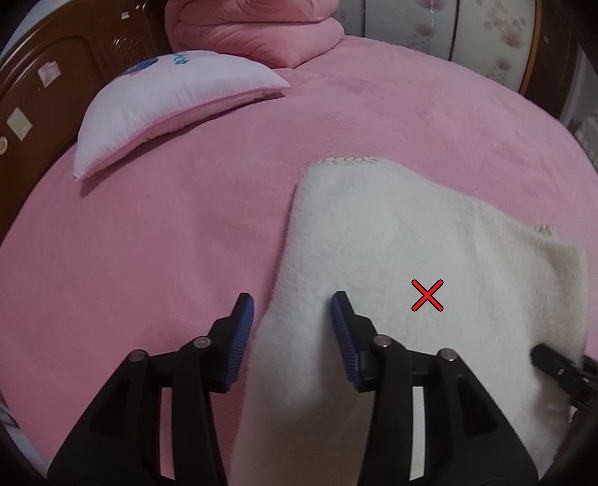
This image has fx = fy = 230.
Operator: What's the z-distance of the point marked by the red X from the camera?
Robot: 5.1 inches
